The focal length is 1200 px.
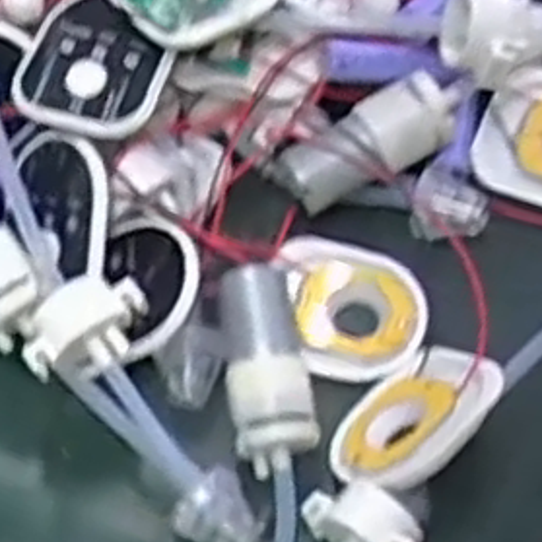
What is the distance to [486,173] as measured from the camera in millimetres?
435

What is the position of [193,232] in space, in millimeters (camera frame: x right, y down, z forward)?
(-26, -13, 402)

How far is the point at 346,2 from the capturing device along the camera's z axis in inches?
16.75

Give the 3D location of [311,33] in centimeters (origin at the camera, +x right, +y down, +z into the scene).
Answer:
(1.4, -8.2, 42.1)

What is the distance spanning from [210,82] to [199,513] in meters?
0.15

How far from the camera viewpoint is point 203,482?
1.196ft

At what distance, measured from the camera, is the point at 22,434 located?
0.40 metres

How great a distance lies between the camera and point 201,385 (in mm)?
393

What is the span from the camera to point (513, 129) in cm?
44.2

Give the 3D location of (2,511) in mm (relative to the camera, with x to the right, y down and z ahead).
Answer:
(-88, 79, 388)

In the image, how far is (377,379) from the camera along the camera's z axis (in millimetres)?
400

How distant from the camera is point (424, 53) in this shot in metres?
0.43

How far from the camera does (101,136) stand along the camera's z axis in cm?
39.8

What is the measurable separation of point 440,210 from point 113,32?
0.13m
